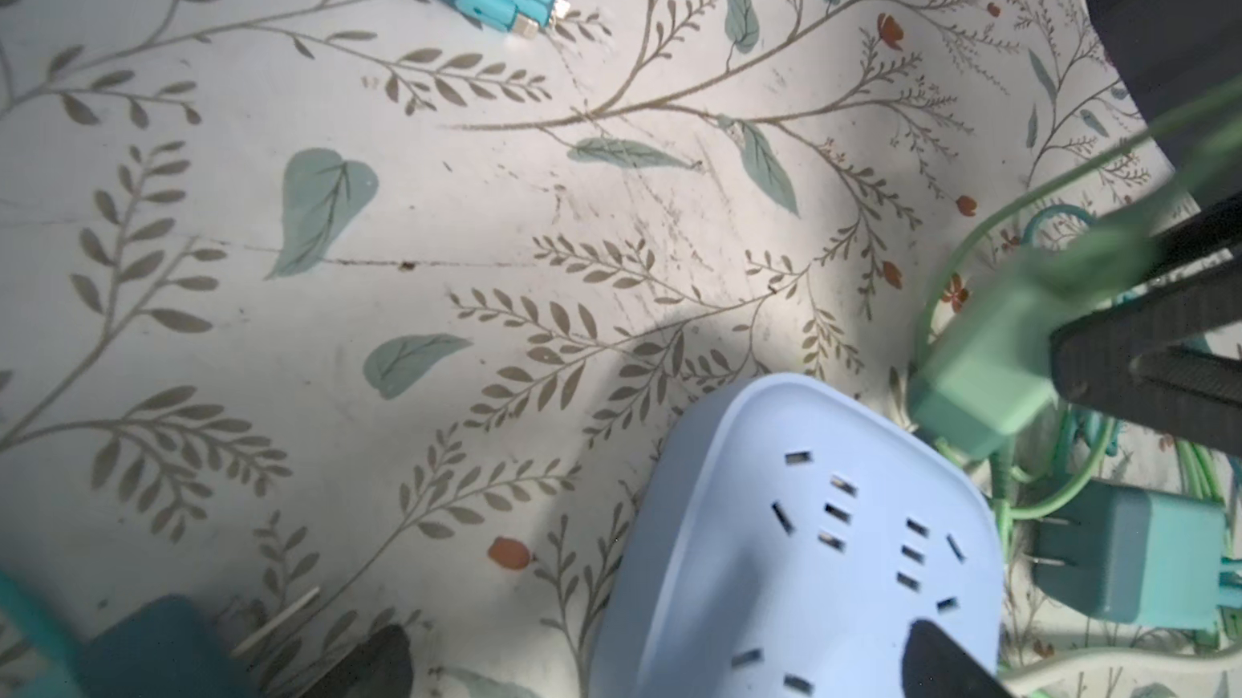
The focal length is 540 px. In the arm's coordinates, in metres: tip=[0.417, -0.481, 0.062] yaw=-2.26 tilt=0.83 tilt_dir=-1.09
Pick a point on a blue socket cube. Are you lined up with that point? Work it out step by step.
Blue socket cube: pixel (793, 581)
Spot straight below the gripper: (614, 636)
Gap right in the picture ≈ 0.039 m
Gap up in the picture ≈ 0.009 m
Picture right, in the arm's axes = (cos(yaw), sin(yaw)) = (cos(-2.26), sin(-2.26)) = (-0.636, -0.772)
Picture up, in the arm's axes = (-sin(yaw), cos(yaw)) = (0.772, -0.636)
Move = gap right · picture right + gap up · picture up = 0.039 · (-0.636, -0.772) + 0.009 · (0.772, -0.636) = (-0.018, -0.036) m
Goal = tip + move = (0.417, -0.481) + (-0.018, -0.036) = (0.399, -0.517) m
Distance to move = √((-0.018)² + (-0.036)²) = 0.040 m
Lined up (within 0.02 m)? 0.040 ≥ 0.02, so no
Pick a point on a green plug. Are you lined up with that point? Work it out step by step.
Green plug: pixel (984, 356)
Spot straight below the gripper: (614, 636)
Gap right in the picture ≈ 0.100 m
Gap up in the picture ≈ 0.061 m
Picture right, in the arm's axes = (cos(yaw), sin(yaw)) = (cos(-2.26), sin(-2.26)) = (-0.636, -0.772)
Picture up, in the arm's axes = (-sin(yaw), cos(yaw)) = (0.772, -0.636)
Move = gap right · picture right + gap up · picture up = 0.100 · (-0.636, -0.772) + 0.061 · (0.772, -0.636) = (-0.017, -0.116) m
Goal = tip + move = (0.417, -0.481) + (-0.017, -0.116) = (0.400, -0.597) m
Distance to move = √((-0.017)² + (-0.116)²) = 0.117 m
Lined up (within 0.02 m)? 0.117 ≥ 0.02, so no
